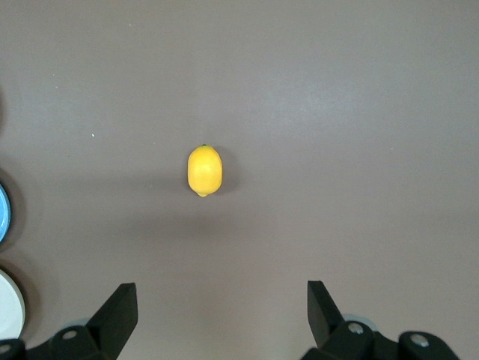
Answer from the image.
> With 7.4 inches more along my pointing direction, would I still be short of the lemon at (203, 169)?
yes
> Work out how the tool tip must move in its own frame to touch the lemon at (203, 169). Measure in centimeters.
Shift 4.9 centimeters left, 4.1 centimeters up and 33.2 centimeters forward.
